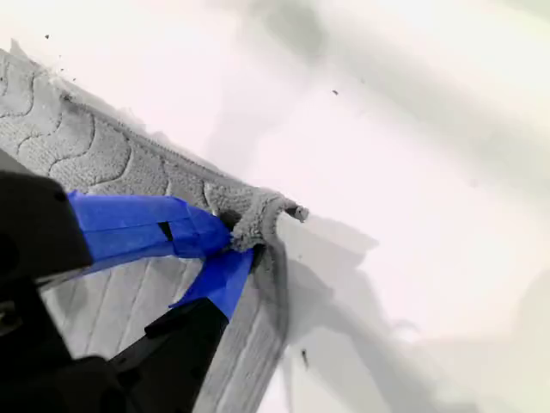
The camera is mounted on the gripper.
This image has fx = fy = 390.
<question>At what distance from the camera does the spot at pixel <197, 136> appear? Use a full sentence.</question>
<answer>Measured from the camera, the spot at pixel <197, 136> is 17.9 cm away.</answer>
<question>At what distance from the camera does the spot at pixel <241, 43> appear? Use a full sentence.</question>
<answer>Measured from the camera, the spot at pixel <241, 43> is 16.3 cm away.</answer>
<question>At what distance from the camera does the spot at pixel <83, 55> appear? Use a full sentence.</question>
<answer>Measured from the camera, the spot at pixel <83, 55> is 20.4 cm away.</answer>
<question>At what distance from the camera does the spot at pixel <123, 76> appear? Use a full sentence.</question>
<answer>Measured from the camera, the spot at pixel <123, 76> is 19.4 cm away.</answer>
